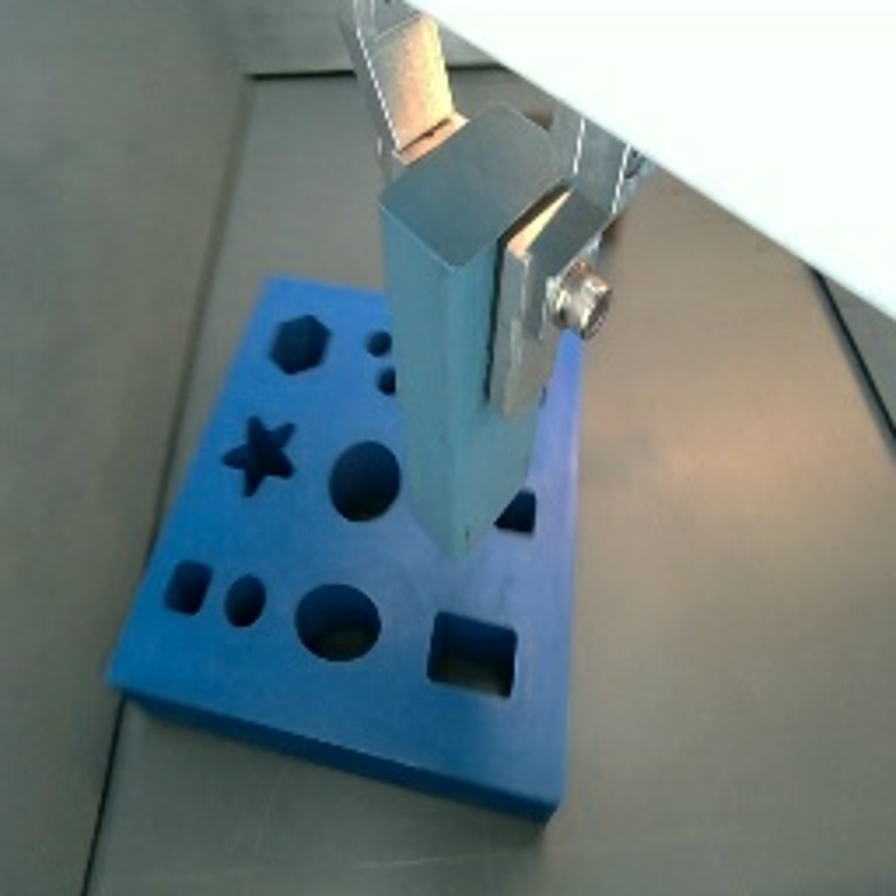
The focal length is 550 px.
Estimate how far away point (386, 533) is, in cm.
30.6
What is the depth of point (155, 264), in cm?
43.3
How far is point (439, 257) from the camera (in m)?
0.118
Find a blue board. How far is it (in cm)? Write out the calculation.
Pixel: (295, 600)
Edges: (187, 484), (573, 584)
Apparent size = √((573 − 187)² + (584 − 484)²) = 399 px
Real size ≈ 22.4 cm
Depth = focal length × real size ÷ apparent size = 550 × 22.4 ÷ 399 = 30.9 cm
